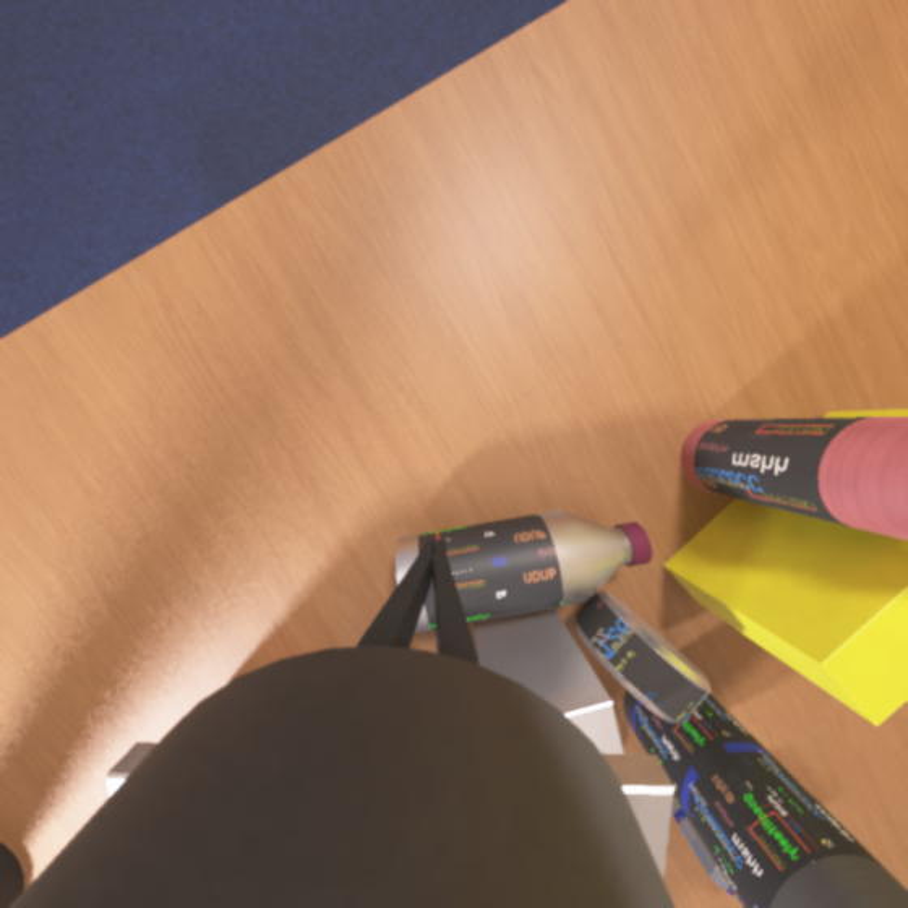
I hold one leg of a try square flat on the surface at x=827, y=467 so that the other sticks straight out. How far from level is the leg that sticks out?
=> 0°
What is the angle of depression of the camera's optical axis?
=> 85°
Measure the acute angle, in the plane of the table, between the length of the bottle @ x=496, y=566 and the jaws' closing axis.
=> 10°
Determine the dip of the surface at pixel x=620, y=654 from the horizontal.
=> 49°
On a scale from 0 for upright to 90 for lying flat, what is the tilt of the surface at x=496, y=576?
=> 75°
